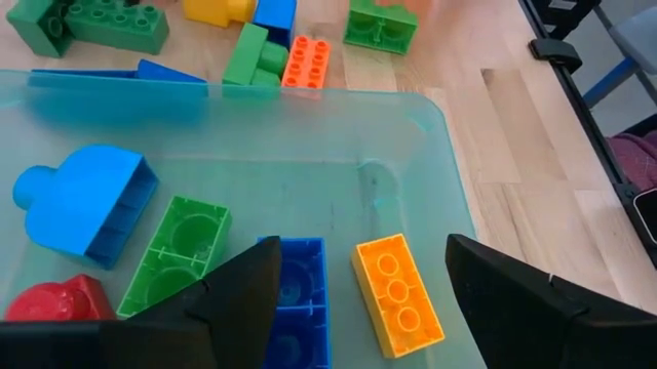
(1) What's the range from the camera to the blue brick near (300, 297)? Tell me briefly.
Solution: It's roughly 16.1 cm from the lens.
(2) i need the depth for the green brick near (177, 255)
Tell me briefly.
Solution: The camera is 16.7 cm from the green brick near (177, 255).
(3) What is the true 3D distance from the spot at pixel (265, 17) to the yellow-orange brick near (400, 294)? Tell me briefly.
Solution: I'd say 23.3 cm.
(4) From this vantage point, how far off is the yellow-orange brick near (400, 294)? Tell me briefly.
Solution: It's roughly 19.2 cm from the lens.
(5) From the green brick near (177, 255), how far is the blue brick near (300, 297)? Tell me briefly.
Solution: They're about 6.6 cm apart.
